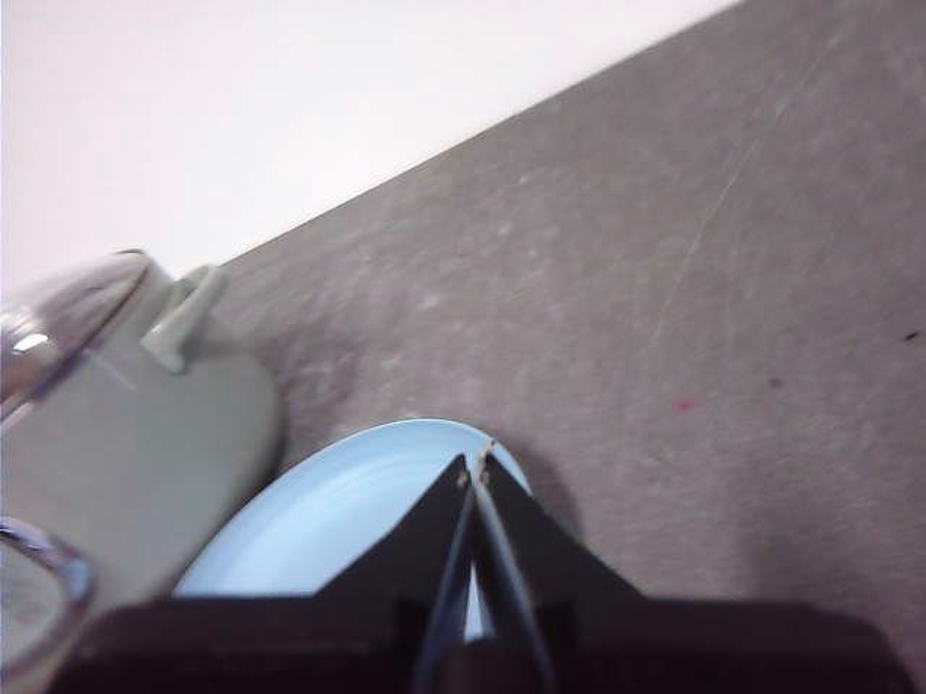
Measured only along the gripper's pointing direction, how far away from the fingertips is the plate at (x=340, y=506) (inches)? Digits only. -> 6.9
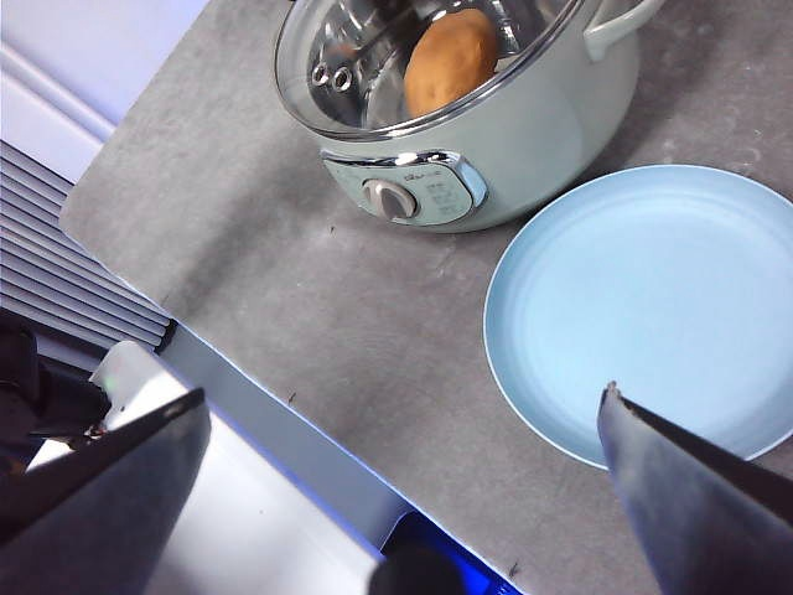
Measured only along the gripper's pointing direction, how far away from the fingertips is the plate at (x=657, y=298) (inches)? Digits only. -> 8.5
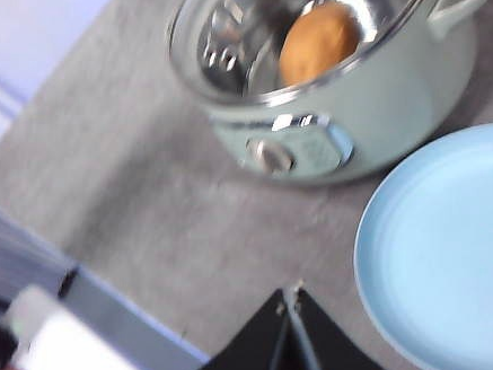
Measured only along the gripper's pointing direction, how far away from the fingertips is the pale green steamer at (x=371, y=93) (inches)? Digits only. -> 9.9
